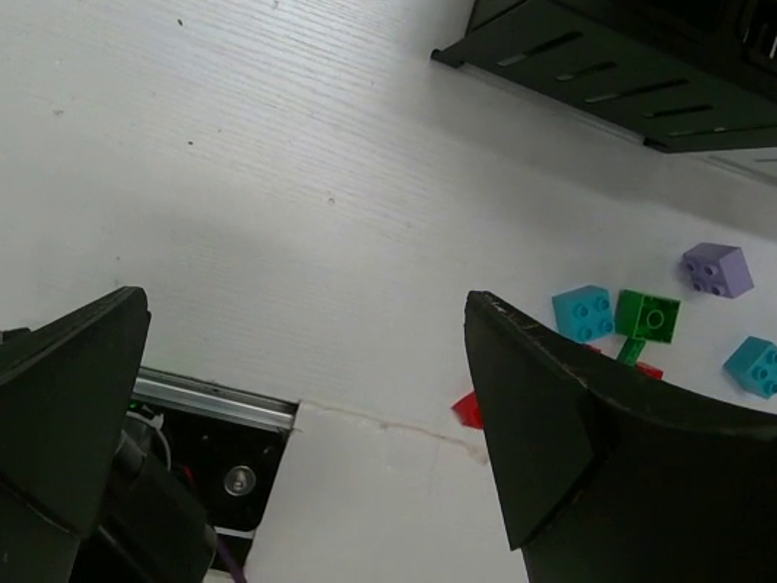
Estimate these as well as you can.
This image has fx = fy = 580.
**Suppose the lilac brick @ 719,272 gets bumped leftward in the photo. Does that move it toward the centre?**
yes

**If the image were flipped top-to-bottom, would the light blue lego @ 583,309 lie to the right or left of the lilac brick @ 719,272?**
left

